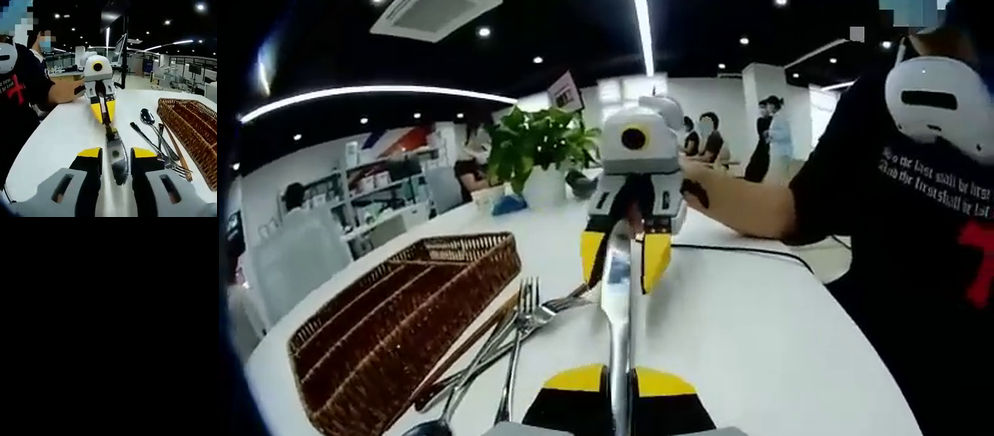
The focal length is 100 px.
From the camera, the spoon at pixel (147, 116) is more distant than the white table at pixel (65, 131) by 3.9 centimeters.
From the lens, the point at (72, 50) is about 495.9 centimeters away.
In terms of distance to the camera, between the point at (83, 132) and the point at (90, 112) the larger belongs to the point at (90, 112).
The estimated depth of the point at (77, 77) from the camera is 189.8 centimeters.
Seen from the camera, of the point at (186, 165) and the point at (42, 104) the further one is the point at (42, 104).
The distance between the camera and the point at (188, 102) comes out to 30.7 centimeters.
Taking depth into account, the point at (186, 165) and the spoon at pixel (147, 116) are 18.0 centimeters apart.
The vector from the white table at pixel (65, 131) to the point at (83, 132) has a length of 5.1 centimeters.
